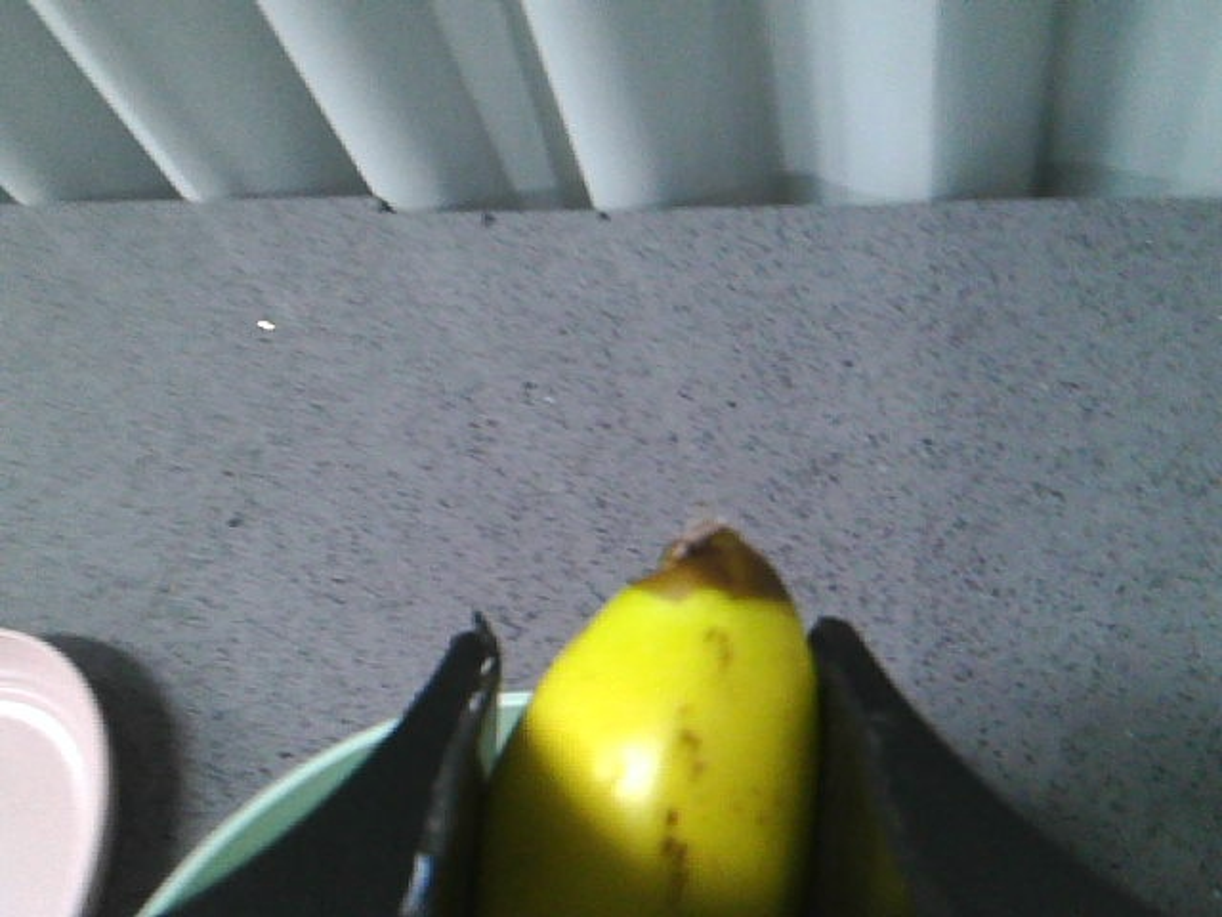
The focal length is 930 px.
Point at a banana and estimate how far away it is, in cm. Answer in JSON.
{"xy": [652, 784], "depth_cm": 8.5}
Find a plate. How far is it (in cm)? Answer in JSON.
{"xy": [52, 734], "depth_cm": 34.3}
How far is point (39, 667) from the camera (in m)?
0.347
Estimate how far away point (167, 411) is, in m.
0.448
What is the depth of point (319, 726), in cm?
32.9
